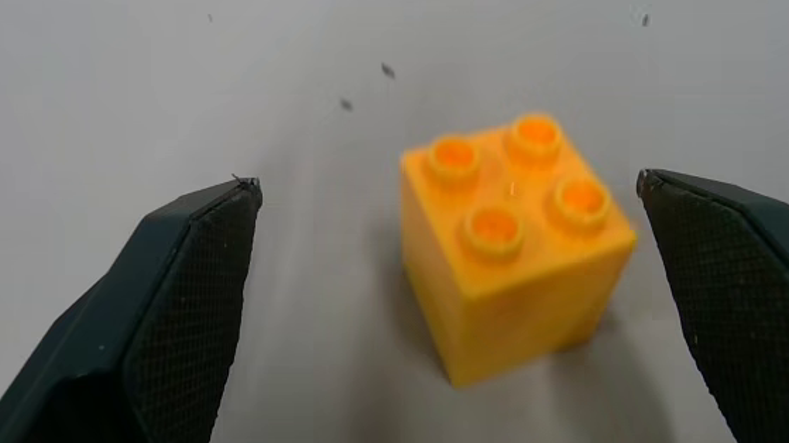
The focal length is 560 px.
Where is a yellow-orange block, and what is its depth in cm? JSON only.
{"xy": [518, 240], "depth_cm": 8.8}
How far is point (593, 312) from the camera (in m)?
0.10
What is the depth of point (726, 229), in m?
0.07
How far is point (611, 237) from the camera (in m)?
0.09
